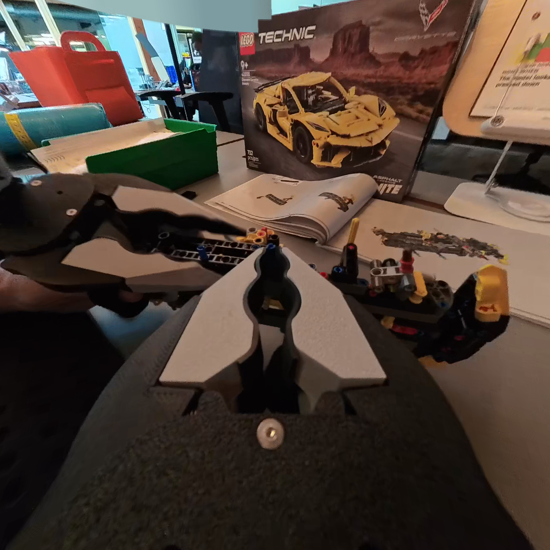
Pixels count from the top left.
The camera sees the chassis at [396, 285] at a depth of 13.6 cm.
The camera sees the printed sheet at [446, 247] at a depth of 32.1 cm.
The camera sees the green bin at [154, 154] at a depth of 44.0 cm.
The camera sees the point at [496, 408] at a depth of 17.5 cm.
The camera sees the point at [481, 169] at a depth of 222.6 cm.
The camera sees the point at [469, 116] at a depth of 32.1 cm.
